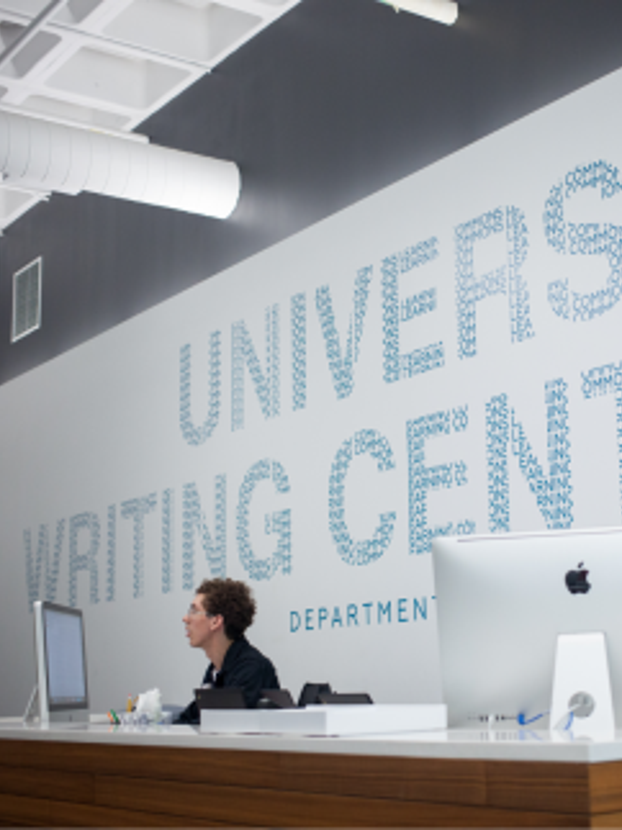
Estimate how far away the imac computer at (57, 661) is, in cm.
347.5
